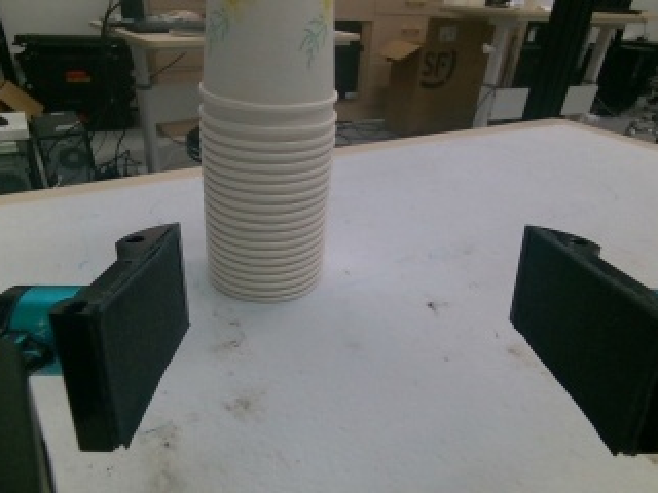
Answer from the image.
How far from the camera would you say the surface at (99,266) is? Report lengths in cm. roughly 27.8 centimeters
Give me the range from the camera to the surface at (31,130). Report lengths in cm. roughly 140.8 centimeters
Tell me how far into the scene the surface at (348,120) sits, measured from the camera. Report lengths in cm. roughly 297.6 centimeters
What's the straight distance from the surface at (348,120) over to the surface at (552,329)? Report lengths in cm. roughly 300.6 centimeters
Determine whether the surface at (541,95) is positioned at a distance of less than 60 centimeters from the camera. no
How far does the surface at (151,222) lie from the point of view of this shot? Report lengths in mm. roughly 329 millimeters
